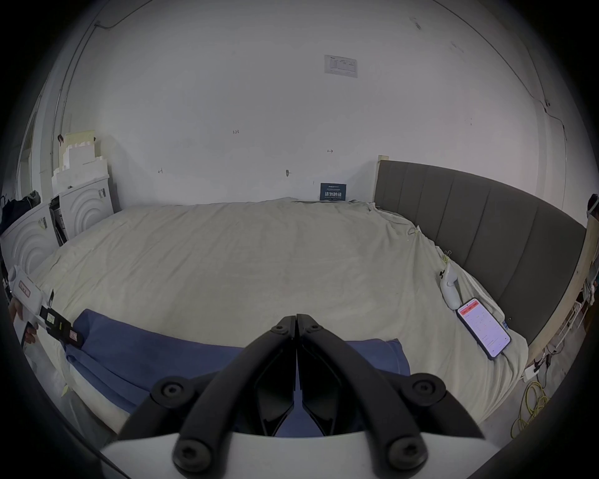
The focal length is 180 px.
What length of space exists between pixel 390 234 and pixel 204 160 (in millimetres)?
1186

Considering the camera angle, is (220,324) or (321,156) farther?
(321,156)

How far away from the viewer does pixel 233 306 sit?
0.329 metres

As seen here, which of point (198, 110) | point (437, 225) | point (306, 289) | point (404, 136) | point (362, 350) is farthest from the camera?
point (404, 136)

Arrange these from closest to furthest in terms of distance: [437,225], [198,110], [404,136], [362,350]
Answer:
[362,350] → [437,225] → [198,110] → [404,136]

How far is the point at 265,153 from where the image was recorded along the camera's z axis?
3.389 feet

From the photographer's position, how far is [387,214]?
30.69 inches

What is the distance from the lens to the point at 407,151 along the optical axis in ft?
3.389

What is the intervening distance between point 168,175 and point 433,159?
6.689ft

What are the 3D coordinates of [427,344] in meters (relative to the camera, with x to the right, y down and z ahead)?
(0.231, 0.190, 0.230)

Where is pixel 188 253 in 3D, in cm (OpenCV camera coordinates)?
(-34.7, 4.1, 48.5)

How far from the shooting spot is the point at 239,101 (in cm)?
86.4

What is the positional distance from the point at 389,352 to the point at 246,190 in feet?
3.782

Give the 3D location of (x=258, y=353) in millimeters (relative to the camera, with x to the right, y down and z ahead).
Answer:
(-17, 48, 63)

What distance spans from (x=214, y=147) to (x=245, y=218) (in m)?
0.642

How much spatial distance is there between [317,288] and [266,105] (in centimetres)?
110.7

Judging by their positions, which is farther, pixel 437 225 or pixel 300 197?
pixel 300 197

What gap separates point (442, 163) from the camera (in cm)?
105.8

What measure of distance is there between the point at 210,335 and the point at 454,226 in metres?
0.704

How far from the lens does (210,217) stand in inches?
30.95

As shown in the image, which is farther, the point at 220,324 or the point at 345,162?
the point at 345,162

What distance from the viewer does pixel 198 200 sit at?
1.128 m

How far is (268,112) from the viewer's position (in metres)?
0.913
